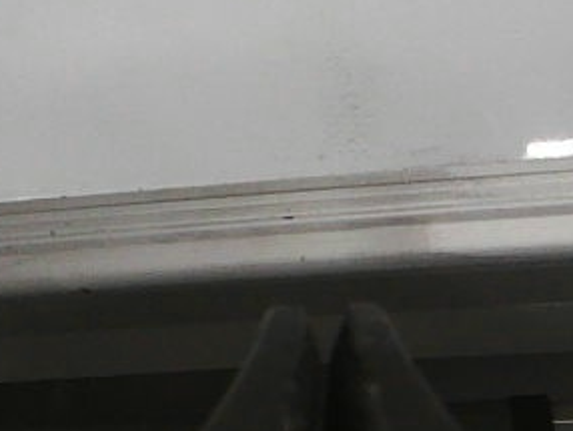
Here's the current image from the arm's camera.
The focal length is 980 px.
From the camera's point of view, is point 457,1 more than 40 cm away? no
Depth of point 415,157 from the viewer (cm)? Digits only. 21.4
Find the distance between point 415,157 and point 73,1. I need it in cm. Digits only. 8.5
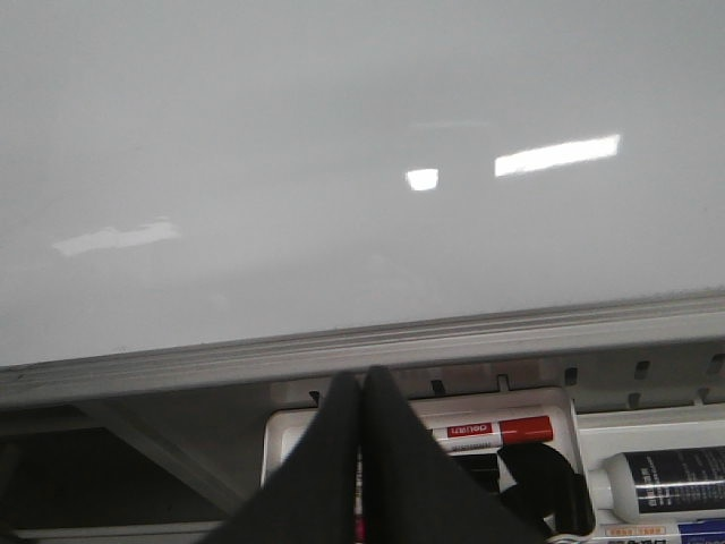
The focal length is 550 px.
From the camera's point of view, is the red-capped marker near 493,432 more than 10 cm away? yes
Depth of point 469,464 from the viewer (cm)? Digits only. 34.0
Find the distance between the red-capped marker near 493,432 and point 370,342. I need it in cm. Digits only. 15.7
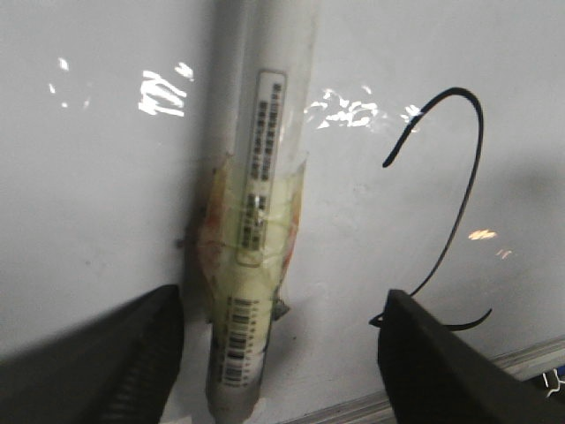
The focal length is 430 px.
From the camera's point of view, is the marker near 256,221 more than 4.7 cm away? yes
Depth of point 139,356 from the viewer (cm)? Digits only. 8.4
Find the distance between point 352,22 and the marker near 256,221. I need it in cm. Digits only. 6.9
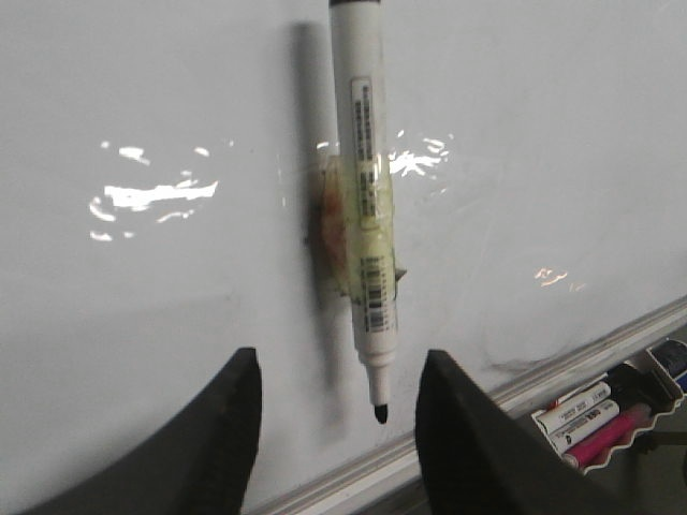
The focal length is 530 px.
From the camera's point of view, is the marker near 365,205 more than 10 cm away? yes
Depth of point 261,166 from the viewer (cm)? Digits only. 17.8
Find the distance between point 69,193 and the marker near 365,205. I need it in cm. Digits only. 8.5
